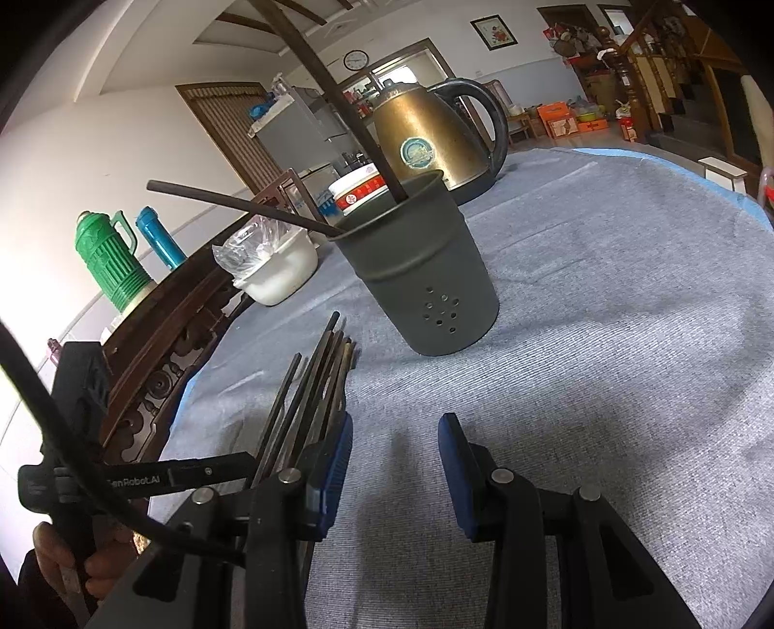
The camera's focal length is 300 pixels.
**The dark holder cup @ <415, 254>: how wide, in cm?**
Roughly 6.9cm.

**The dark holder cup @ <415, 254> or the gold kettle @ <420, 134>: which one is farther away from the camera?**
The gold kettle.

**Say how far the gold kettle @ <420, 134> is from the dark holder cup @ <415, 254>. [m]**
Roughly 0.320m.

